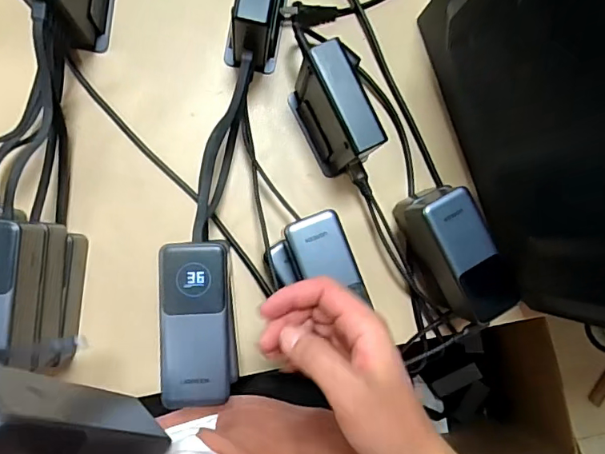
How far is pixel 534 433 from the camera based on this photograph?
42.20 inches

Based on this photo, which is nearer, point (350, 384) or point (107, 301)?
point (350, 384)

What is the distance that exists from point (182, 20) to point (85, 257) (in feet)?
0.94

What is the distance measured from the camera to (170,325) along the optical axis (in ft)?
1.27

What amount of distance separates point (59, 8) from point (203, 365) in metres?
0.34

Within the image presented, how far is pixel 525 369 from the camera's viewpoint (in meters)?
1.07

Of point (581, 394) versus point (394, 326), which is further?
point (581, 394)

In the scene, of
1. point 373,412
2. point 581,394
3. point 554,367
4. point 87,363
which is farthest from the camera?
point 581,394

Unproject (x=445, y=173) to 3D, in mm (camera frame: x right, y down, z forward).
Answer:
(166, -62, 561)

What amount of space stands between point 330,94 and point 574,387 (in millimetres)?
1510

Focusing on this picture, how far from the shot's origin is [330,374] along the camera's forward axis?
27.3 centimetres

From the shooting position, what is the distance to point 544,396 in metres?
1.04

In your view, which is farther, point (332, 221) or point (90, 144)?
point (90, 144)

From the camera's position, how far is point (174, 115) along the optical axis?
0.54m

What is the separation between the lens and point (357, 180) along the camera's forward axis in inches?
20.90

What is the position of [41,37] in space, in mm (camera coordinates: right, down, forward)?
(-233, -169, 431)

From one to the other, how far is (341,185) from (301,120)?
8.8cm

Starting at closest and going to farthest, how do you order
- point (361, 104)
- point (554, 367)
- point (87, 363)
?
1. point (361, 104)
2. point (87, 363)
3. point (554, 367)

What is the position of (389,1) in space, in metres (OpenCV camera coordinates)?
(0.102, -0.266, 0.570)

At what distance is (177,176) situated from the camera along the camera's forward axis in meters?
0.53

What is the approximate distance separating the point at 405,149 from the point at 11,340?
430 millimetres

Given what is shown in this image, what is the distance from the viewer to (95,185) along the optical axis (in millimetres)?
525

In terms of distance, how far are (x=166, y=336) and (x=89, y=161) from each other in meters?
0.24
